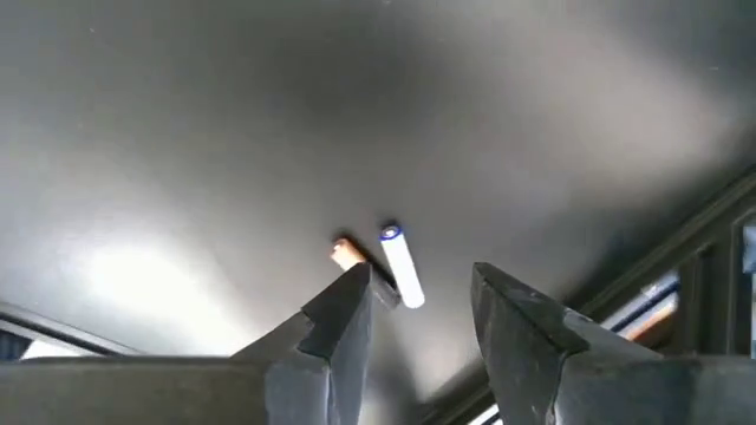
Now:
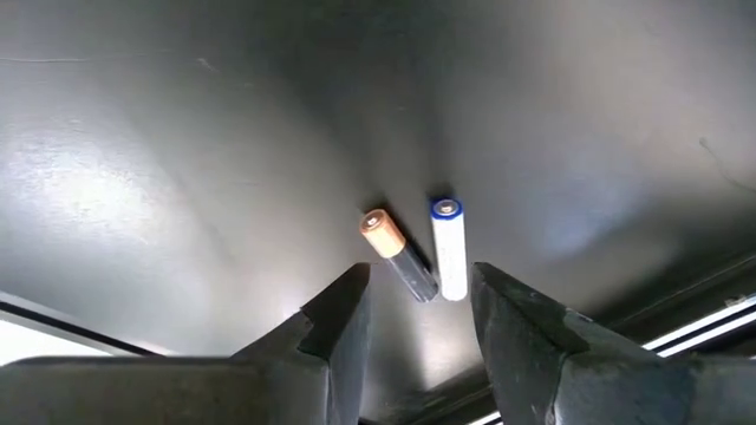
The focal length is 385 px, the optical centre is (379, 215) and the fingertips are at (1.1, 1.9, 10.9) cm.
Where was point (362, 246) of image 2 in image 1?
[335, 268]
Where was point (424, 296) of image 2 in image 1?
[389, 306]
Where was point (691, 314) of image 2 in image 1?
[617, 304]
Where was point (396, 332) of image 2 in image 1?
[378, 340]
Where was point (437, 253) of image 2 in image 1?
[392, 270]
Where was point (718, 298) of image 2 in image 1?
[636, 287]
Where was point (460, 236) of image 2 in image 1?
[407, 255]
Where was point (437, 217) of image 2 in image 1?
[383, 240]
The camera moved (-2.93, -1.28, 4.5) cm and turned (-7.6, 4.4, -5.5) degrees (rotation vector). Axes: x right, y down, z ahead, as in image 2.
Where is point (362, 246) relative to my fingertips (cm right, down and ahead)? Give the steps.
Match in image 1: (335, 268)
Lens distortion: small
With the camera's turn undone = (335, 268) rotated by (7.6, -4.4, 5.5) degrees = (303, 211)
Shift in x = 303 − 362 = -59 px
Pixels from centre = 303 − 379 = -76 px
Depth = (focal length × move right − pixels from centre × move ahead) ÷ shift = (385 × (-2.93) − (-76) × 4.5) ÷ (-59) = (-1128.05 − (-342)) ÷ (-59) = -786.05 ÷ (-59) = 13.3 cm
Right of the camera = (x − centre x) × depth ÷ focal length = (362 − 379) × 13.3 ÷ 385 = -0.6 cm
Down from the camera = (y − centre y) × depth ÷ focal length = (246 − 215) × 13.3 ÷ 385 = 1.1 cm
From the fingertips = (right, down, depth) − fingertips = (-0.6, 1.1, 13.3) − (1.1, 1.9, 10.9) = (-1.7, -0.8, 2.4) cm
Between the fingers? no
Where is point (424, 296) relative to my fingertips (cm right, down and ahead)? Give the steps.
Match in image 1: (389, 306)
Lens distortion: small
With the camera's turn undone = (389, 306) rotated by (7.6, -4.4, 5.5) degrees = (353, 253)
Shift in x = 353 − 424 = -71 px
Pixels from centre = 353 − 379 = -26 px
Depth = (focal length × move right − pixels from centre × move ahead) ÷ shift = (385 × (-2.93) − (-26) × 4.5) ÷ (-71) = (-1128.05 − (-117)) ÷ (-71) = -1011.05 ÷ (-71) = 14.2 cm
Right of the camera = (x − centre x) × depth ÷ focal length = (424 − 379) × 14.2 ÷ 385 = 1.7 cm
Down from the camera = (y − centre y) × depth ÷ focal length = (296 − 215) × 14.2 ÷ 385 = 3.0 cm
From the fingertips = (right, down, depth) − fingertips = (1.7, 3.0, 14.2) − (1.1, 1.9, 10.9) = (0.6, 1.1, 3.3) cm
Between the fingers? no
